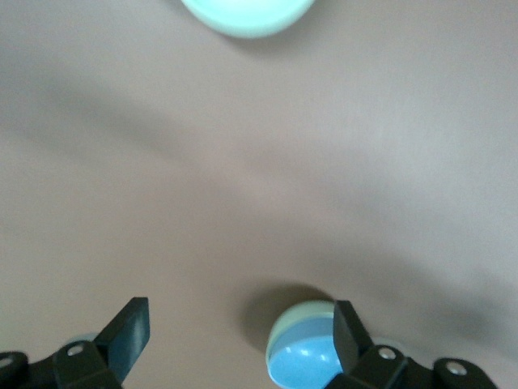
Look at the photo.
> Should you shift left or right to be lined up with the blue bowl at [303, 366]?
Right.
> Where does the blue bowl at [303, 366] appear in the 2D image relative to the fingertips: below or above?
Below.
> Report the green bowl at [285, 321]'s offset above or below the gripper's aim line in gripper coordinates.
Down: 11.2 centimeters.
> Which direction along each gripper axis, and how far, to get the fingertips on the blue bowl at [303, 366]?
Right: 6.7 centimeters; down: 18.6 centimeters; forward: 24.0 centimeters.
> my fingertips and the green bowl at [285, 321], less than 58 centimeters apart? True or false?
True.
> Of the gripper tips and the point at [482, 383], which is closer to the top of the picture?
The gripper tips.
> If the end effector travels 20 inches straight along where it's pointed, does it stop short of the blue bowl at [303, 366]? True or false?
False.
